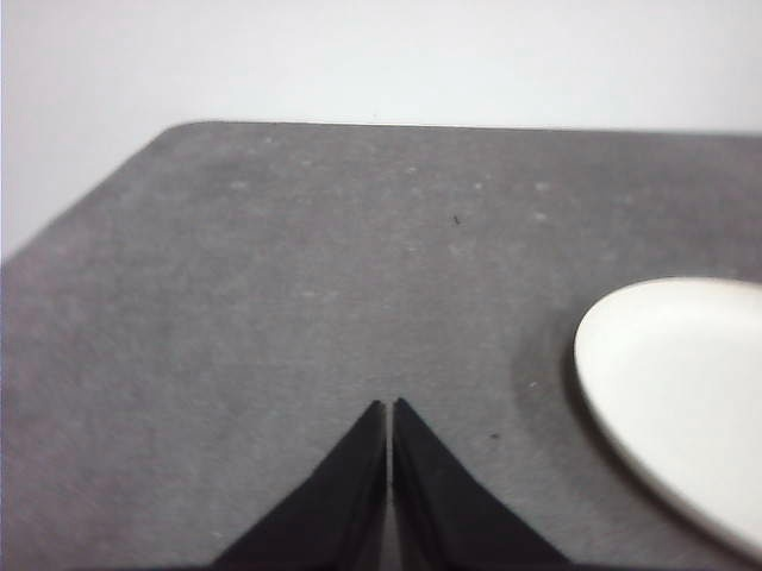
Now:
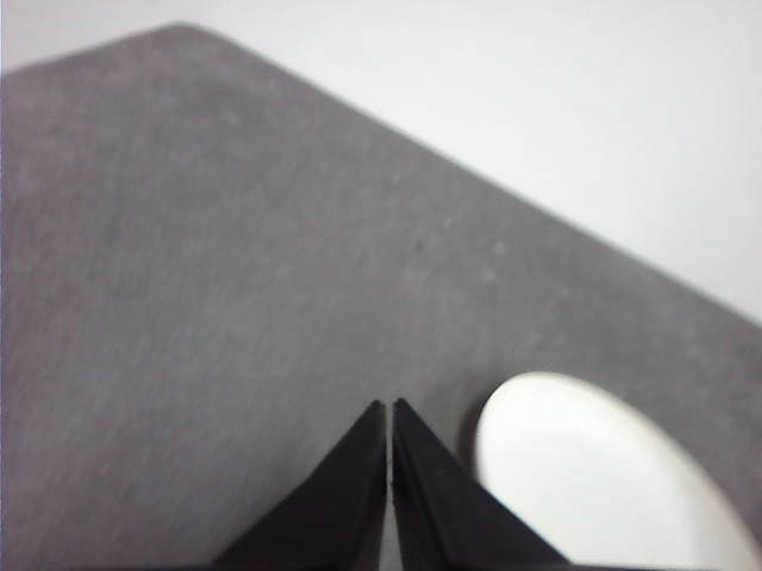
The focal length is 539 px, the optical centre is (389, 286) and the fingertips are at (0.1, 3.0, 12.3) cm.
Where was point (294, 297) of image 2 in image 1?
[348, 317]
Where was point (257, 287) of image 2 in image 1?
[310, 321]
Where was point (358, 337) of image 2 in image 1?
[424, 327]
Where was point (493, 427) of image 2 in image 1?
[588, 358]
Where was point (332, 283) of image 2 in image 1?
[381, 289]
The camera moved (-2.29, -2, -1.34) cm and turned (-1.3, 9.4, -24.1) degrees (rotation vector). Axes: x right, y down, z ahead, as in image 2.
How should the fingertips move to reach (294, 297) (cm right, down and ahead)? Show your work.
Match in image 1: (348, 317)
Lens distortion: small
With the camera's turn undone = (348, 317) rotated by (1.3, -9.4, 24.1) degrees = (253, 267)
Disparity in x = 253 - 294 = -41 px
Pixels from centre = 253 - 389 = -136 px
Depth = (focal length * move right - pixels from centre * move ahead) / disparity = (539 * (-2.29) - (-136) * (-1.34)) / (-41) = (-1234.31 - 182.24) / (-41) = -1416.55 / (-41) = 34.5 cm
Right of the camera = (x - centre x) * depth / focal length = (294 - 389) * 34.5 / 539 = -6.1 cm
Down from the camera = (y - centre y) * depth / focal length = (297 - 286) * 34.5 / 539 = 0.7 cm
From the fingertips = (right, down, depth) - fingertips = (-6.1, 0.7, 34.5) - (0.1, 3.0, 12.3) = (-6.2, -2.3, 22.2) cm
Would closing now pinch that exact spot? no
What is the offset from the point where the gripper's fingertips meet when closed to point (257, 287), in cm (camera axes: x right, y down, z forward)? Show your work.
Match in image 1: (310, 321)
Lens distortion: small
With the camera's turn undone = (310, 321) rotated by (1.3, -9.4, 24.1) degrees = (214, 255)
Disparity in x = 214 - 257 = -43 px
Pixels from centre = 214 - 389 = -175 px
Depth = (focal length * move right - pixels from centre * move ahead) / disparity = (539 * (-2.29) - (-175) * (-1.34)) / (-43) = (-1234.31 - 234.5) / (-43) = -1468.81 / (-43) = 34.2 cm
Right of the camera = (x - centre x) * depth / focal length = (257 - 389) * 34.2 / 539 = -8.4 cm
Down from the camera = (y - centre y) * depth / focal length = (287 - 286) * 34.2 / 539 = 0.1 cm
From the fingertips = (right, down, depth) - fingertips = (-8.4, 0.1, 34.2) - (0.1, 3.0, 12.3) = (-8.5, -2.9, 21.9) cm
Would closing now pinch that exact spot? no
